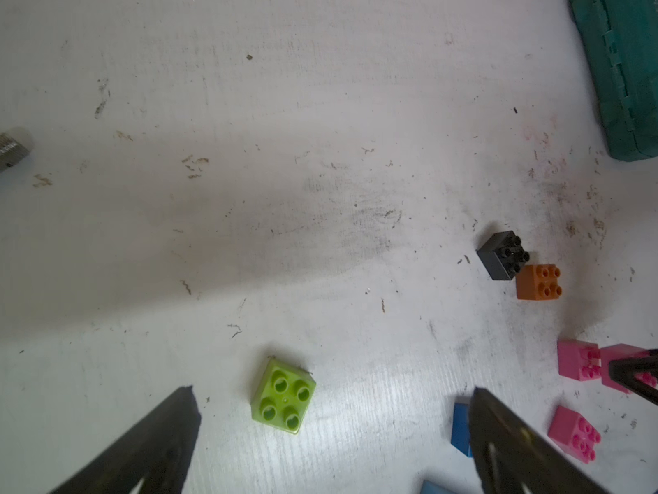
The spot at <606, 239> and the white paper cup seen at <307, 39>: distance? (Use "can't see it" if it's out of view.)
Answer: can't see it
Where in the image do you see a lime green brick, and how far from the camera (in centimeters)? (Use "can't see it" if it's out of view.)
Answer: <283, 396>, 17.5 cm
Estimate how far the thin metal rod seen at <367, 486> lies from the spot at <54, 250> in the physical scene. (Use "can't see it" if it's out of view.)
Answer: can't see it
